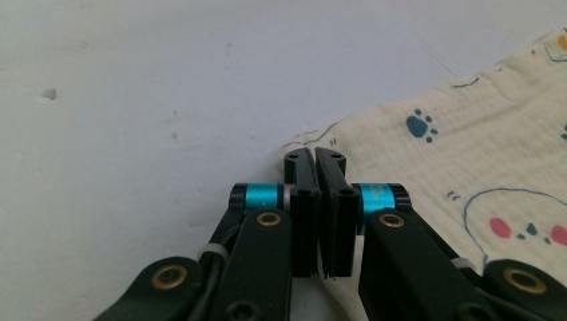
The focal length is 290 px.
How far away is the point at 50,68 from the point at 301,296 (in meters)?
0.149

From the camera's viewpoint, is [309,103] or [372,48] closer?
[309,103]

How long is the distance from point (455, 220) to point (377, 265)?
68mm

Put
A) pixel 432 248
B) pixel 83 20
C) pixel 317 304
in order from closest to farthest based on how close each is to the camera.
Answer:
1. pixel 432 248
2. pixel 317 304
3. pixel 83 20

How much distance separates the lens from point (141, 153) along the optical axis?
0.117 metres

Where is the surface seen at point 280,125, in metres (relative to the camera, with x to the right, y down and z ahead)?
(-0.002, -0.016, 0.131)

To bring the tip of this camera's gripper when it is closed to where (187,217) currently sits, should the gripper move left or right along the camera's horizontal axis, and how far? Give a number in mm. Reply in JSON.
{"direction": "left", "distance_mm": 44}

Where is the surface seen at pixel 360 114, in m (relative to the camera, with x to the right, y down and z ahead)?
(0.037, -0.022, 0.139)

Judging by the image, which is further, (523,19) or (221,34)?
(523,19)

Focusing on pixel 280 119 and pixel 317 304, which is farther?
pixel 280 119

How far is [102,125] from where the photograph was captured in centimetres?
12.2

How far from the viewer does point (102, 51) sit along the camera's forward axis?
144 millimetres

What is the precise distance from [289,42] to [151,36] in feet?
0.242

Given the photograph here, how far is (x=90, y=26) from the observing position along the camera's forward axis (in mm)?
152

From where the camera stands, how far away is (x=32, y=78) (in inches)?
5.13

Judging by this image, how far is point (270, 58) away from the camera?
0.153m

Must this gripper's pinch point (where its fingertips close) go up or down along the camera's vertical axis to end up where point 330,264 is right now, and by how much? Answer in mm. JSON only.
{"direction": "down", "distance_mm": 21}

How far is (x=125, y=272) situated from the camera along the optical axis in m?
0.094

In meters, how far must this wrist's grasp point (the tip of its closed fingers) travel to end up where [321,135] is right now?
0.025

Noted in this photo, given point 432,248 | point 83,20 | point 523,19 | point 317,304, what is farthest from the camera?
point 523,19

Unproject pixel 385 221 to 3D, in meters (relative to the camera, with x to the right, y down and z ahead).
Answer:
(0.025, 0.015, 0.072)

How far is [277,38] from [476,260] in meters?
0.141

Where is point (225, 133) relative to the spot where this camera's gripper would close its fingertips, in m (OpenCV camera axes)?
(-0.035, -0.019, 0.012)

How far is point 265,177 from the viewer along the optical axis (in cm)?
11.7

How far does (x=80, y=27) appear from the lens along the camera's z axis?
151 mm

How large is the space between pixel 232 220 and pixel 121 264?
46 mm
